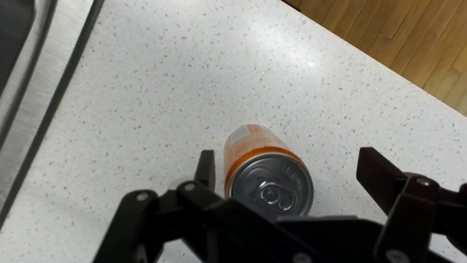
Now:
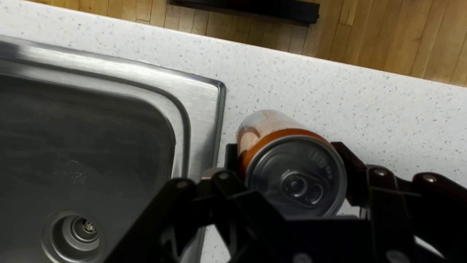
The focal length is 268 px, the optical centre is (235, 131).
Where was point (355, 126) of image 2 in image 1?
[266, 60]
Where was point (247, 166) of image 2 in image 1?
moved
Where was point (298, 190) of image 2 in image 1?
moved
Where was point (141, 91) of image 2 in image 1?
out of view
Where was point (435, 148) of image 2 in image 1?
[344, 115]
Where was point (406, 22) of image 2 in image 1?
[376, 55]
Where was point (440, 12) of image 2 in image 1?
[408, 56]
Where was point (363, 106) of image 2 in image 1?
[281, 40]
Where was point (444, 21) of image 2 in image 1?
[409, 67]
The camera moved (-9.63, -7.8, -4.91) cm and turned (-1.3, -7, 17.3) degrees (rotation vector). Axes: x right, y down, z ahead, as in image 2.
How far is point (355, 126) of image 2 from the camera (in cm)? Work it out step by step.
In image 1: (266, 60)
Lens distortion: small
Corrected for the turn = (266, 60) rotated by (1.3, 7, -17.3) degrees = (275, 41)
Shift in y = 41 - 126 = -85 px
Pixels from centre = 41 - 131 = -90 px
Depth = (focal length * move down - pixels from centre * move ahead) / shift = (268 * (-7.8) - (-90) * (-4.91)) / (-85) = (-2090.4 - 441.9) / (-85) = -2532.3 / (-85) = 29.8 cm
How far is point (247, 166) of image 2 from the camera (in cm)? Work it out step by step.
In image 1: it moved, so can't triangulate
Depth ~ 13.1 cm
